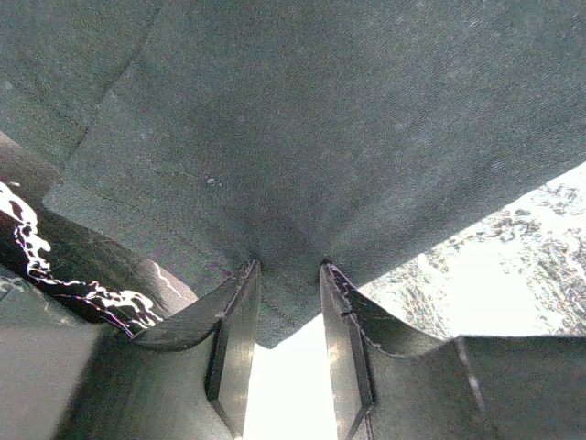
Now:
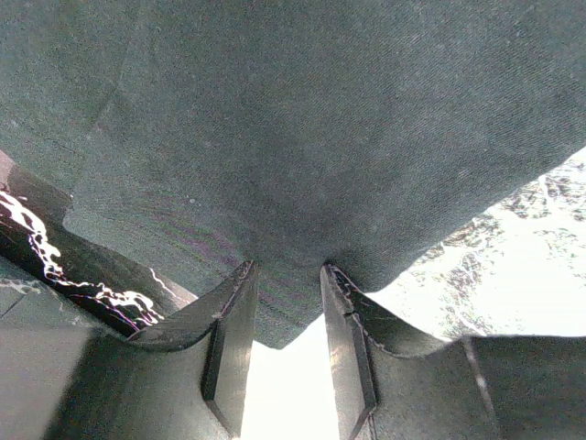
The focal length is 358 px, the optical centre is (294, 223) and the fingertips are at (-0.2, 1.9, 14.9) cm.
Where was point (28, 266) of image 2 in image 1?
[10, 262]
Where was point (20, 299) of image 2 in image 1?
[2, 297]
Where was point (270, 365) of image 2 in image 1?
[267, 365]
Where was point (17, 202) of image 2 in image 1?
[7, 188]
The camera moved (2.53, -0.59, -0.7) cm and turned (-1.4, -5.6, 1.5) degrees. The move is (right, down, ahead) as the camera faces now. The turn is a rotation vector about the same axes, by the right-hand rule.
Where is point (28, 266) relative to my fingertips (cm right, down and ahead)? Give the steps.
Match in image 1: (10, 262)
Lens distortion: small
Corrected for the turn = (10, 262) rotated by (1.4, 5.6, -1.5) degrees = (65, 257)
Disparity in x = 65 - 28 = 37 px
Pixels from centre = 65 - 294 = -229 px
Depth = (focal length · move right - pixels from centre · move ahead) / disparity = (358 · 2.53 - (-229) · (-0.7)) / 37 = (905.74 - 160.3) / 37 = 745.44 / 37 = 20.1 cm
Right of the camera ≈ -15.1 cm
Down from the camera ≈ 2.5 cm
Offset = (right, down, depth) - fingertips = (-15.1, 2.5, 20.1) - (-0.2, 1.9, 14.9) = (-14.9, 0.6, 5.2) cm
Between the fingers? no
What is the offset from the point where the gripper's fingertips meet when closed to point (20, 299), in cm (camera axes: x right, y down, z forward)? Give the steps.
Match in image 1: (2, 297)
Lens distortion: small
Corrected for the turn = (2, 297) rotated by (1.4, 5.6, -1.5) degrees = (59, 290)
Disparity in x = 59 - 20 = 39 px
Pixels from centre = 59 - 294 = -235 px
Depth = (focal length · move right - pixels from centre · move ahead) / disparity = (358 · 2.53 - (-235) · (-0.7)) / 39 = (905.74 - 164.5) / 39 = 741.24 / 39 = 19.0 cm
Right of the camera ≈ -14.7 cm
Down from the camera ≈ 4.1 cm
Offset = (right, down, depth) - fingertips = (-14.7, 4.1, 19.0) - (-0.2, 1.9, 14.9) = (-14.5, 2.2, 4.1) cm
Between the fingers? no
